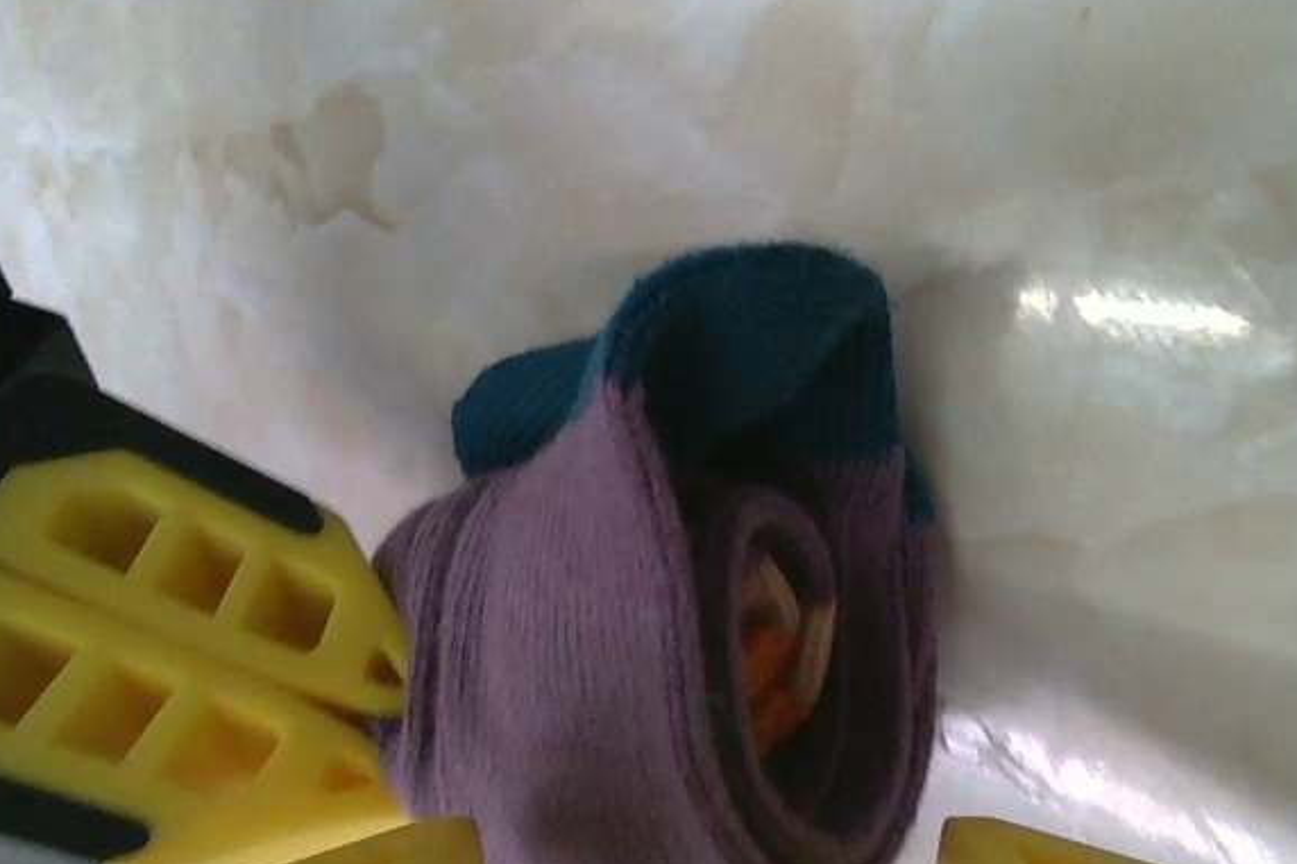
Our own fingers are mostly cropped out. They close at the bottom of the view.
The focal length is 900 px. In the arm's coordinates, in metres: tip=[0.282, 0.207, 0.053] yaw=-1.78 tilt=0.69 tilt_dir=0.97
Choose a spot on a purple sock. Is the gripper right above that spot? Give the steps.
Purple sock: pixel (660, 651)
Where the gripper would land: (711, 861)
Error right in the image: about -0.002 m
Error up in the image: about 0.025 m
Image right, in the arm's axes = (cos(yaw), sin(yaw)) = (cos(-1.78), sin(-1.78)) = (-0.208, -0.978)
Image up, in the arm's axes = (-sin(yaw), cos(yaw)) = (0.978, -0.208)
Move = error right * image right + error up * image up = -0.002 * (-0.208, -0.978) + 0.025 * (0.978, -0.208) = (0.025, -0.003) m
Goal = tip + move = (0.282, 0.207) + (0.025, -0.003) = (0.307, 0.204) m
Distance to move = sqrt(0.025^2 + (-0.003)^2) = 0.025 m
Lined up (within 0.02 m)? 0.025 >= 0.02, so no
